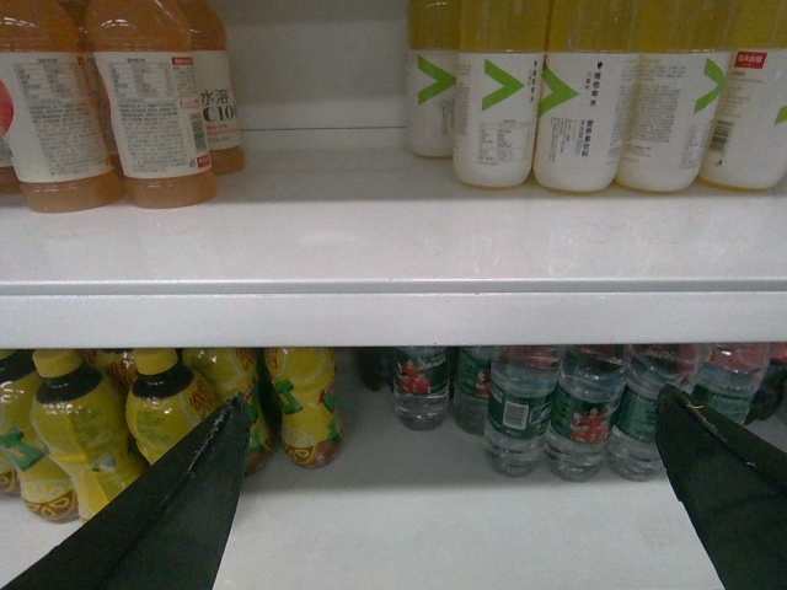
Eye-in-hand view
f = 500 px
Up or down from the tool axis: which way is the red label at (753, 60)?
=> up
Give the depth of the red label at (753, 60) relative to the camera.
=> about 34.9cm
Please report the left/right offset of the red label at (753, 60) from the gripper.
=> right by 24.0cm
